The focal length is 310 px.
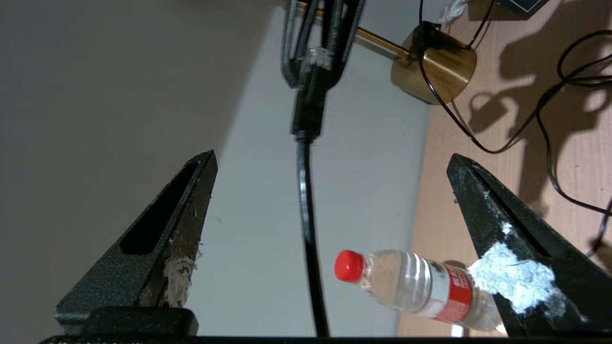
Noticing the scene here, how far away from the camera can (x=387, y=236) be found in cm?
56.9

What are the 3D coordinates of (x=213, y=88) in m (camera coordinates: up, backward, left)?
(0.146, -0.512, 0.151)

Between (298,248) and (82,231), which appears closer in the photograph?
(82,231)

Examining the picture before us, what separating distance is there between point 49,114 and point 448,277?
55.6cm

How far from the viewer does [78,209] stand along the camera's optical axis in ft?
1.347

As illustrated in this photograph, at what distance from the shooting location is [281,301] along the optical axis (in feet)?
1.567

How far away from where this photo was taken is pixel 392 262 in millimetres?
340

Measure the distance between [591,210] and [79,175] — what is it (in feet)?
2.036

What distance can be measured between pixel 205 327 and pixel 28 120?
0.369 meters

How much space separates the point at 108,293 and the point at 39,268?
44.3 cm

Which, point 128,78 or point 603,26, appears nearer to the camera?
point 603,26

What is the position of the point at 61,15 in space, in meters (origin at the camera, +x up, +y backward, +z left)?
(0.238, -0.451, 0.358)

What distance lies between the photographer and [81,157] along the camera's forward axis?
423 mm

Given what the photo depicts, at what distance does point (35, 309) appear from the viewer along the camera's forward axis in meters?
0.375

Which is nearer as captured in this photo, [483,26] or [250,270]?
[250,270]

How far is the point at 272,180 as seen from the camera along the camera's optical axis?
20.19 inches

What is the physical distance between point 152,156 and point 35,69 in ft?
0.636

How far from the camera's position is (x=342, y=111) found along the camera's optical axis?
592mm

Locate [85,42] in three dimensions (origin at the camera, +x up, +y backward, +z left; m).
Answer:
(0.198, -0.455, 0.326)

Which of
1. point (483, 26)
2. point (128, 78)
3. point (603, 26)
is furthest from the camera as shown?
point (483, 26)

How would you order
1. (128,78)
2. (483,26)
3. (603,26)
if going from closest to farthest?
1. (603,26)
2. (128,78)
3. (483,26)

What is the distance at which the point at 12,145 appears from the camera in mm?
398

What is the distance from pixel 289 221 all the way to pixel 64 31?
0.439 m
